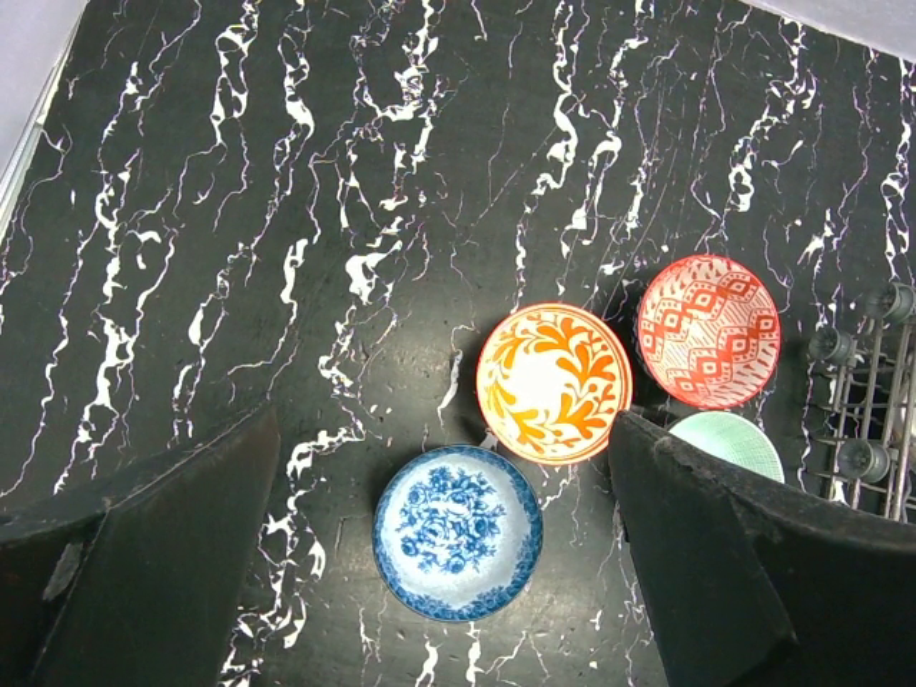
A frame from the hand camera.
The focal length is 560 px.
Operator: If arms enter from the left and right edges of the photo and the nearer arm always does the grasp, should the right arm take the teal bowl at <717, 432>?
Robot: Yes.
Operator: Which side of the image is free of the teal bowl at <717, 432>, right or left?
Robot: Left.
